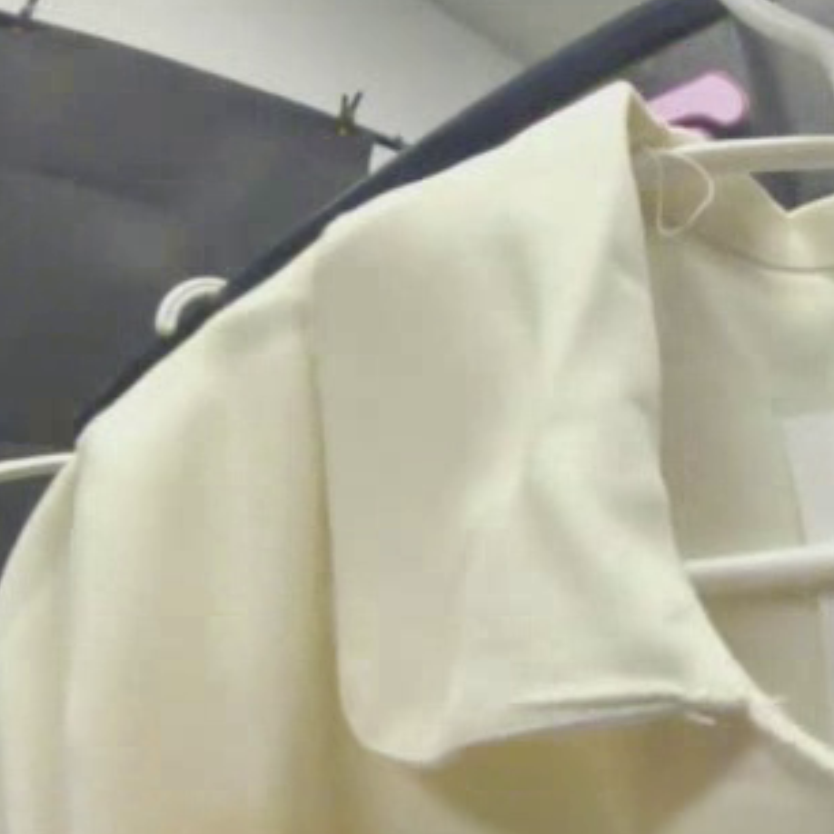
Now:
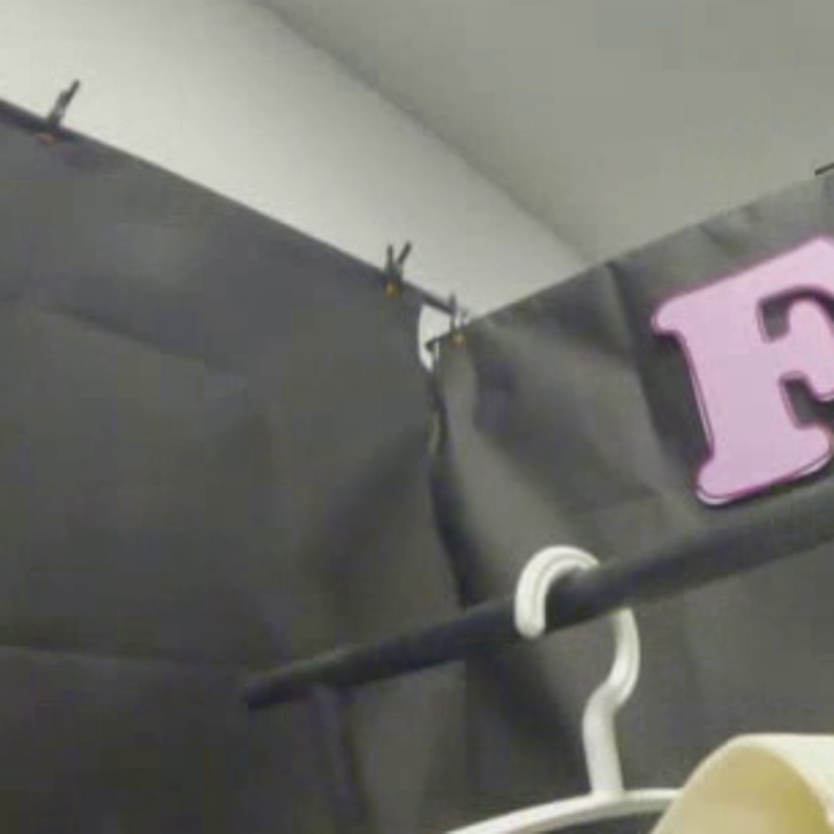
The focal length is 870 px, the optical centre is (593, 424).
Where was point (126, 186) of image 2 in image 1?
[93, 63]
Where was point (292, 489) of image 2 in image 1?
hidden
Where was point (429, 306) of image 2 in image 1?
[378, 144]
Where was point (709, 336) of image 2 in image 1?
hidden
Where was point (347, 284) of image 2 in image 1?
[299, 128]
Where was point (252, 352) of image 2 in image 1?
[204, 195]
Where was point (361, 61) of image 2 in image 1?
out of view
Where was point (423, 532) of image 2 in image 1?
hidden
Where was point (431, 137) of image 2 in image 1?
out of view
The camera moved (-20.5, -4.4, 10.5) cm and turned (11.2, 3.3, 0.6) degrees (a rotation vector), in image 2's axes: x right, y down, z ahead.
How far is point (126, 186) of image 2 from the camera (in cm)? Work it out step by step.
Same point in image 1: (93, 63)
Lens distortion: too large to triangulate
Depth by eye: about 105.0 cm
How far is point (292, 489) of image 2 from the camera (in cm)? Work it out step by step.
Same point in image 1: hidden, so can't triangulate
Depth by eye: about 103.7 cm
